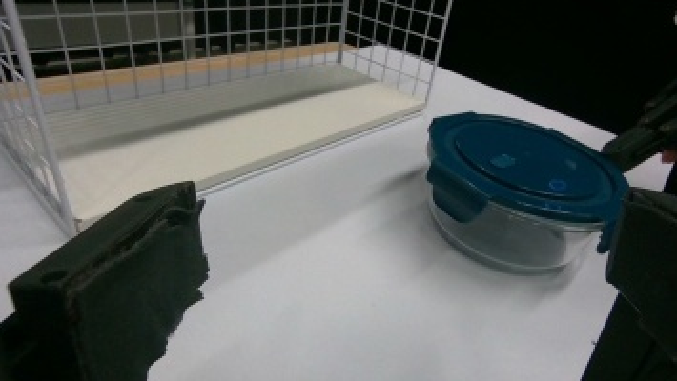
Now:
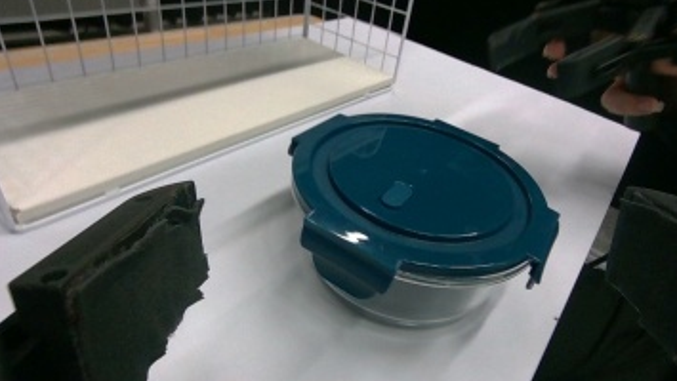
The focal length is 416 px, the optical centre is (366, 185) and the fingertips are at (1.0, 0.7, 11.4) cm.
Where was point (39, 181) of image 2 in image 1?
[99, 194]
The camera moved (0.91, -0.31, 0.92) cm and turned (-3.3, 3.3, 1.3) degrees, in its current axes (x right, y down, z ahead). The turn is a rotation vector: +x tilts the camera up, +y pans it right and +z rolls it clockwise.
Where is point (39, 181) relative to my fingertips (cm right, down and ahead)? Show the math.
Match in image 1: (99, 194)
Lens distortion: small
Corrected for the turn = (99, 194) rotated by (3.3, -3.3, -1.3) degrees = (64, 176)
Disparity in x = 64 - 39 = 25 px
Pixels from centre = 64 - 366 = -302 px
Depth = (focal length * move right - pixels from centre * move ahead) / disparity = (416 * 0.91 - (-302) * 0.92) / 25 = (378.56 - (-277.84)) / 25 = 656.4 / 25 = 26.3 cm
Right of the camera ~ -21.0 cm
Down from the camera ~ -0.2 cm
From the fingertips = (right, down, depth) - fingertips = (-21.0, -0.2, 26.3) - (1.0, 0.7, 11.4) = (-22.0, -0.9, 14.9) cm
Between the fingers? no
